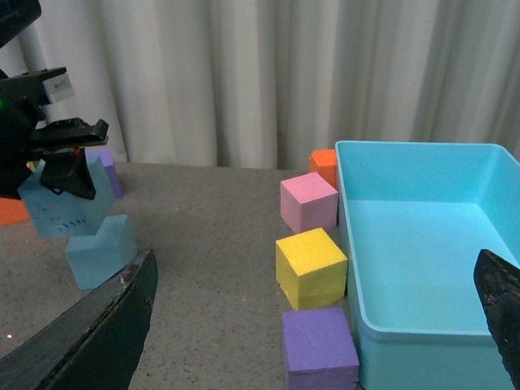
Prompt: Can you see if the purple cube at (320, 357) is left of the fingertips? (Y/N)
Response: N

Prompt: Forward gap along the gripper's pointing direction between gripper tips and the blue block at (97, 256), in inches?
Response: 9.7

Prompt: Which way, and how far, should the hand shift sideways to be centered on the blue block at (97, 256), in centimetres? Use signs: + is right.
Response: -20.7

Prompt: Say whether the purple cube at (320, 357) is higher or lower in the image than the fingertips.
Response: lower

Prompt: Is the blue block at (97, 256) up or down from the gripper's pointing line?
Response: down

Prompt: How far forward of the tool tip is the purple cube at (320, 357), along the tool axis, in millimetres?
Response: 123

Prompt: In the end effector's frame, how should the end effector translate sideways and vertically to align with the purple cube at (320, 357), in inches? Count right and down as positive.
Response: [1.1, 8.7]

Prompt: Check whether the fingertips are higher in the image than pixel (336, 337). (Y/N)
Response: Y

